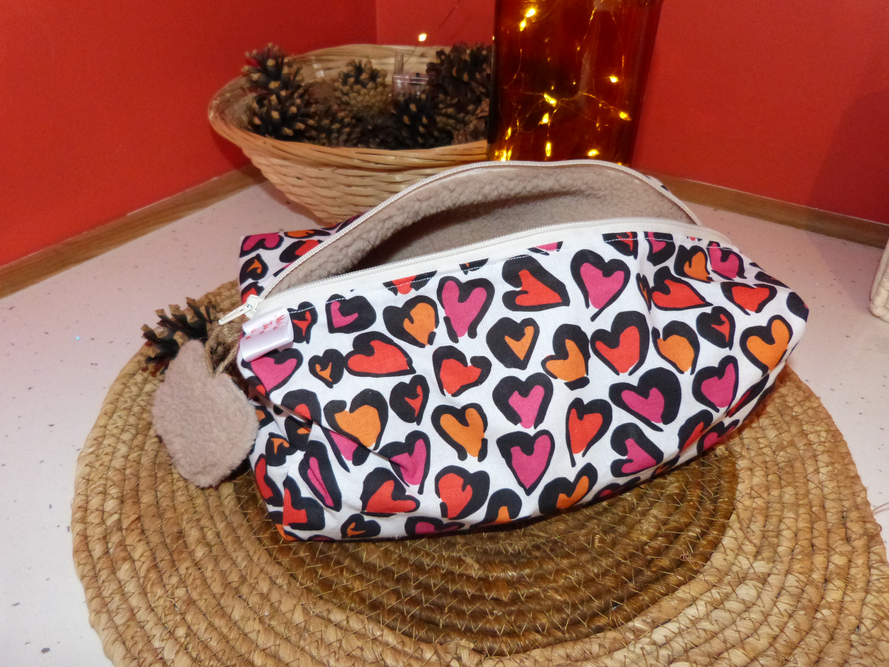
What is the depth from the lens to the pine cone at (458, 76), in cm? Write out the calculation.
Opposite edges: (462, 43), (462, 110)
True span across the line of sight ≈ 5.6 cm
Apparent span = 110 − 43 = 67 px
Focal length ≈ 640 px
Depth = focal length × true span ÷ apparent span = 640 × 5.6 ÷ 67 = 53.5 cm
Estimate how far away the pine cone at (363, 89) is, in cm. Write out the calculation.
Opposite edges: (364, 60), (363, 118)
True span across the line of sight ≈ 4.7 cm
Apparent span = √((364 − 363)² + (118 − 60)²) = 58 px
Depth = focal length × true span ÷ apparent span = 640 × 4.7 ÷ 58 = 51.9 cm
